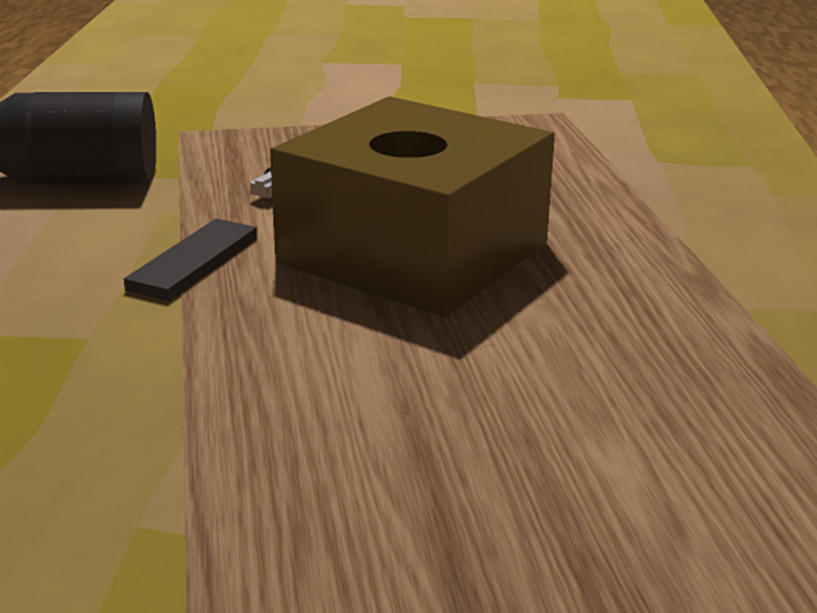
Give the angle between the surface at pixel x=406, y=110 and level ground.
0 deg
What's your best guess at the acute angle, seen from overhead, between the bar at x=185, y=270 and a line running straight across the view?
65 deg
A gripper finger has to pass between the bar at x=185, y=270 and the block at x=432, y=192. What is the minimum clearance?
0.9 inches
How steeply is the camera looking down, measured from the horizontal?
28 deg
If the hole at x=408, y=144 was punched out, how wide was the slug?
1.4 inches
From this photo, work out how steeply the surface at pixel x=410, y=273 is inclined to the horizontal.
90 deg
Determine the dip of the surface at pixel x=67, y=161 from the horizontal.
79 deg
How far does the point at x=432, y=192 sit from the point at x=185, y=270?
4.9 inches
